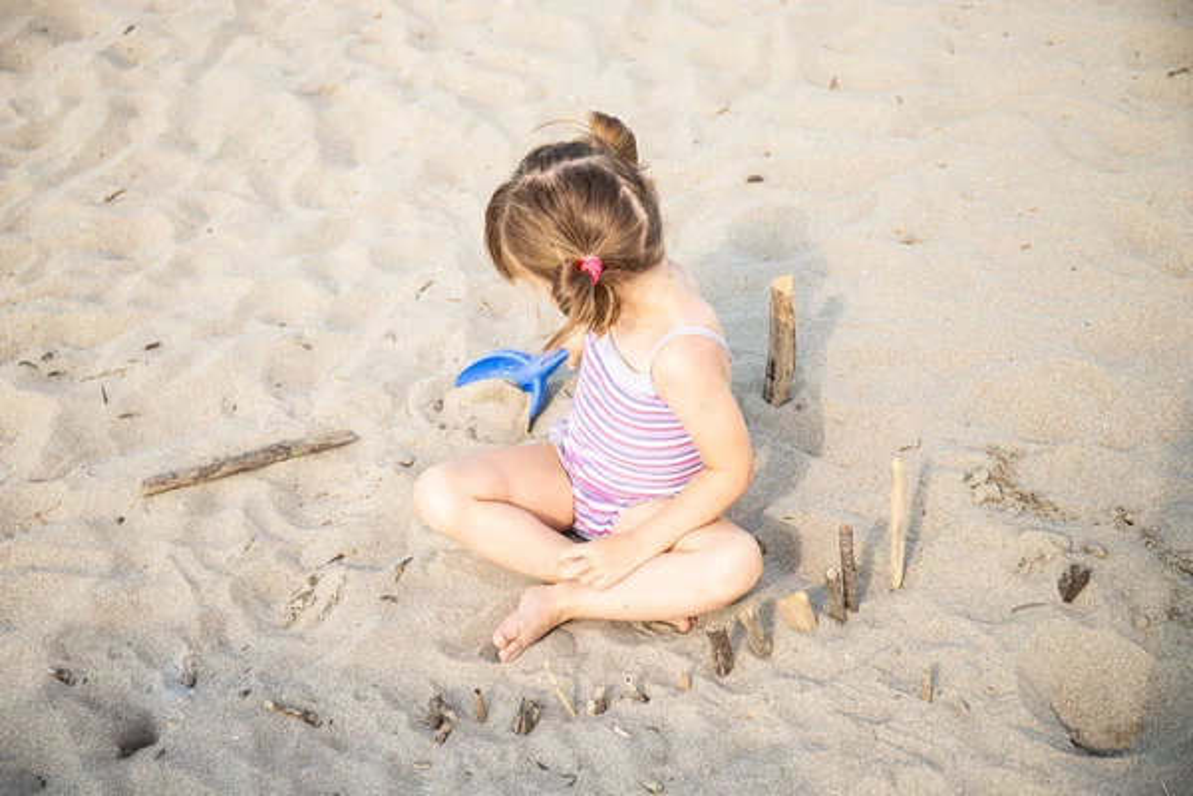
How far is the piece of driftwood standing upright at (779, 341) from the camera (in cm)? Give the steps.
Edge pixels: (787, 274), (778, 406)
Actual span ≈ 36.9 cm
Apparent span = √((787 − 778)² + (406 − 274)²) = 132 px
Focal length ≈ 1040 px
Depth = focal length × actual span / apparent span = 1040 × 36.9 / 132 = 290.7 cm
